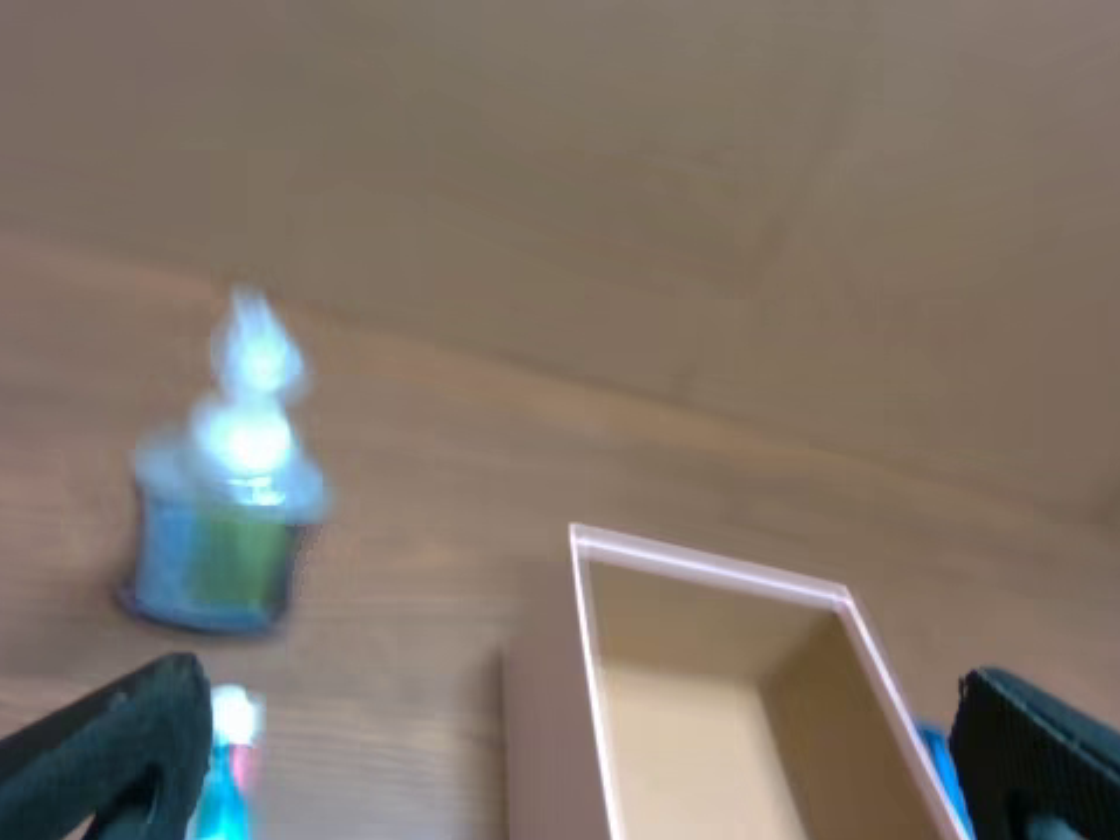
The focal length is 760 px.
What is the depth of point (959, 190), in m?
0.680
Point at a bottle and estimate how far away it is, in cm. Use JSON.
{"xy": [234, 499], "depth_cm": 32.6}
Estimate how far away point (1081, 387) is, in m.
0.871
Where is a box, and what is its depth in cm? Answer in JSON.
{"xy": [711, 724], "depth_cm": 47.1}
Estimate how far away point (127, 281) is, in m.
0.569
